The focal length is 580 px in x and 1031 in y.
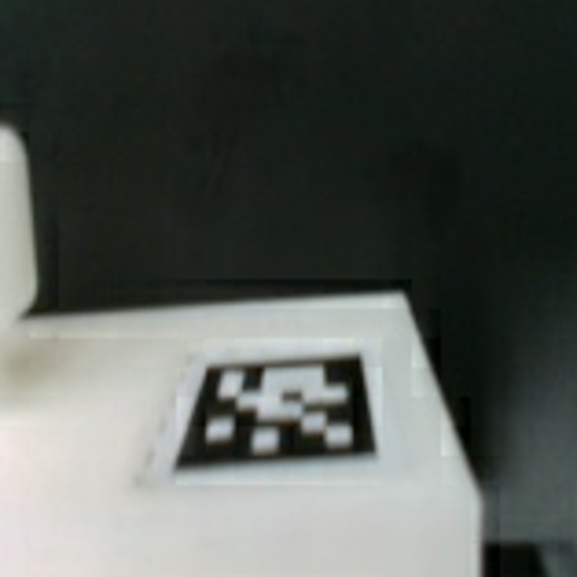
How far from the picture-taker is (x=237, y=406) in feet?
0.219

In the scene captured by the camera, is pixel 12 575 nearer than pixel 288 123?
Yes

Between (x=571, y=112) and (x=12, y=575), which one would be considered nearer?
(x=12, y=575)

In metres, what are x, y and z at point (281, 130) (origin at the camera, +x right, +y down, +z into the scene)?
(-0.001, -0.013, 0.087)

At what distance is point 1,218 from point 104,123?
23 mm

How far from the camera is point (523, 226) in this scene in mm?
88

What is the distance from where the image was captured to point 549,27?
8.3 centimetres

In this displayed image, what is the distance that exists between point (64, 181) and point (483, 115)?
0.063m

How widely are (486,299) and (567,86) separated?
22mm

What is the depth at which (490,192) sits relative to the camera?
0.087m

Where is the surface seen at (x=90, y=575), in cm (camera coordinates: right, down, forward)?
(-1.7, 1.4, 5.1)

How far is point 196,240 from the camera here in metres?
0.091

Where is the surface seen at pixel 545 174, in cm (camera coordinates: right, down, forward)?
(3.9, -1.0, 8.6)

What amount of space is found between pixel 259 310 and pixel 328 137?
1.8cm

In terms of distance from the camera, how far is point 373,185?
88 millimetres

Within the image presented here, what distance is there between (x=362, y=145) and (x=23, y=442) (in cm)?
5.0

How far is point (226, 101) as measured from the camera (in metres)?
0.087

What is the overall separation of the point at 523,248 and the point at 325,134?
33mm

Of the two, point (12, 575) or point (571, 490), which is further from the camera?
point (571, 490)

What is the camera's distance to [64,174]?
0.295 ft

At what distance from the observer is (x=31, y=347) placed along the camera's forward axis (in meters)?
0.085
